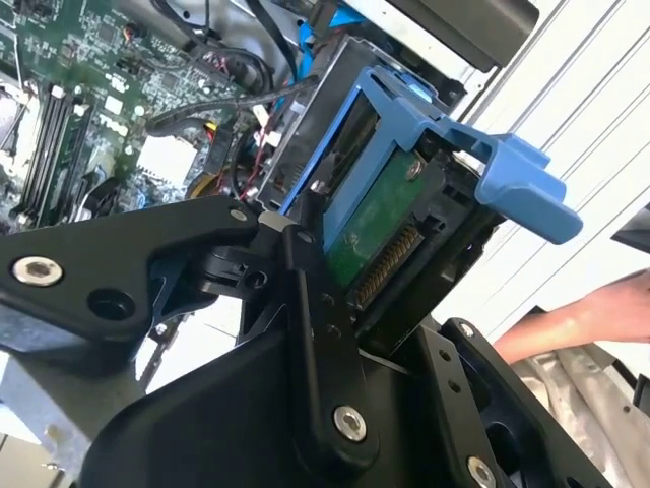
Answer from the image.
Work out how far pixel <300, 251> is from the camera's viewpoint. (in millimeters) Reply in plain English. The depth of pixel <300, 251> is 106 mm.
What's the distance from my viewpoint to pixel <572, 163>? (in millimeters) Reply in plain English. Pixel <572, 163> is at a depth of 389 mm.
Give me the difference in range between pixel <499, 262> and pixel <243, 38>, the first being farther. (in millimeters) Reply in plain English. Subtracting the depth of pixel <243, 38> from that of pixel <499, 262> gives 106 mm.
